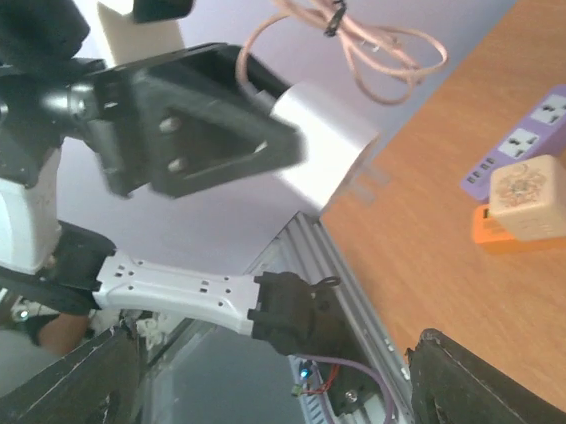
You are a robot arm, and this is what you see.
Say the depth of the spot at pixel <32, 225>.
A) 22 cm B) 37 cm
B)
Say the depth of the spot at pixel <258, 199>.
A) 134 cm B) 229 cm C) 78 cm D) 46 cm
C)
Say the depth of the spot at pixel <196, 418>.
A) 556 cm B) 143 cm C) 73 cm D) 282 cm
C)
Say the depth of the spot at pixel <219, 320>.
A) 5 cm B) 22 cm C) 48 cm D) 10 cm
C)
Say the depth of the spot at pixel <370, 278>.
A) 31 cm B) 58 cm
B)
